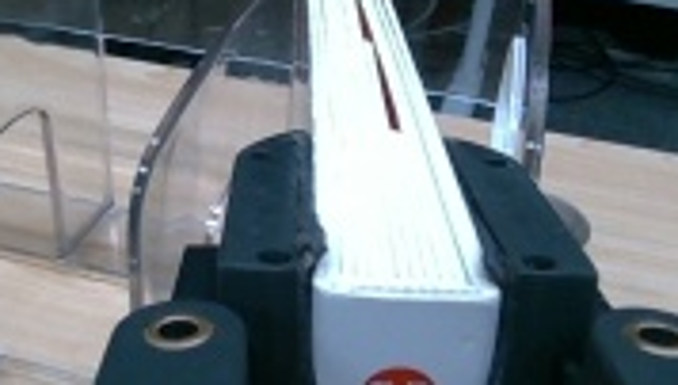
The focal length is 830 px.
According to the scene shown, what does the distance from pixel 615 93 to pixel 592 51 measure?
0.607 ft

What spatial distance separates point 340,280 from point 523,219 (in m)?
0.021

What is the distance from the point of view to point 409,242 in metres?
0.082

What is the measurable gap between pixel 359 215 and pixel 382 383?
17 millimetres

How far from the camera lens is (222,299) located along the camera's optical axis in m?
0.076

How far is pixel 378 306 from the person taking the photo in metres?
0.075

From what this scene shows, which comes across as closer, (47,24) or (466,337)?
(466,337)

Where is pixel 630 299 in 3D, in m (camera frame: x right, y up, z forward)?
(0.118, -0.043, 0.343)

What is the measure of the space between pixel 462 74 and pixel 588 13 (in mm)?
1857

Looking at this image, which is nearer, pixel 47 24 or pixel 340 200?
pixel 340 200

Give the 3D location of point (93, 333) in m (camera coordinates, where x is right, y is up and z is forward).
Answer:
(-0.091, -0.052, 0.303)

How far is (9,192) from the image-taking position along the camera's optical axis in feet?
1.204

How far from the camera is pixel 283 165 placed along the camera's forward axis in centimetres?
9.7

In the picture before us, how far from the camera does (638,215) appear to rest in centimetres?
39.3

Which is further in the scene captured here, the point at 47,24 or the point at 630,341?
the point at 47,24

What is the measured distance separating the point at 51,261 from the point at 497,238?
28.6 cm

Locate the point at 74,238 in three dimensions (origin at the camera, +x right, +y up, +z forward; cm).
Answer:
(-10.9, -1.9, 33.5)

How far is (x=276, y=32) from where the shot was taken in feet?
0.834

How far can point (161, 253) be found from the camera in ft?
0.653

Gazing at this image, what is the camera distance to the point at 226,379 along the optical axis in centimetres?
6.5
